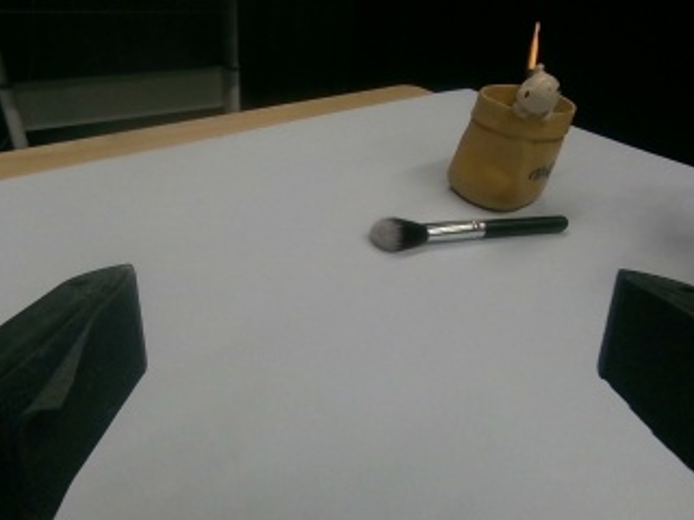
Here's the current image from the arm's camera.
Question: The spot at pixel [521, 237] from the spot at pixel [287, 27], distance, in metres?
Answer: 1.652

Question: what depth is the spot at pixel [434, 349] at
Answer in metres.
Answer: 0.243

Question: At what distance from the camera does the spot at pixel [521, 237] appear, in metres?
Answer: 0.349

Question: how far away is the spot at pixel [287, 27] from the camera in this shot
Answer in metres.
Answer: 1.726

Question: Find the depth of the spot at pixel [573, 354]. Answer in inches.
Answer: 10.1

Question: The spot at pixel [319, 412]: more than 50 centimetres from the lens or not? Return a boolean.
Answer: False

